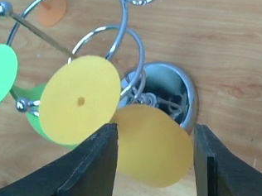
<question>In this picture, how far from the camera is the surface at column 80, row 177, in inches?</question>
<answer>I'd estimate 3.6 inches.</answer>
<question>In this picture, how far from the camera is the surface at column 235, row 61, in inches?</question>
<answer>I'd estimate 20.3 inches.</answer>
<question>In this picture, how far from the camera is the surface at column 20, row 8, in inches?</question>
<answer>I'd estimate 31.2 inches.</answer>
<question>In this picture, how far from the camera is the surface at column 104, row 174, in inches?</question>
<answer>I'd estimate 4.7 inches.</answer>
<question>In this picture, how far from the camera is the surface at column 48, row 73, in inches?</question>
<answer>I'd estimate 26.9 inches.</answer>
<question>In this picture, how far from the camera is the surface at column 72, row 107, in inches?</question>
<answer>I'd estimate 11.4 inches.</answer>
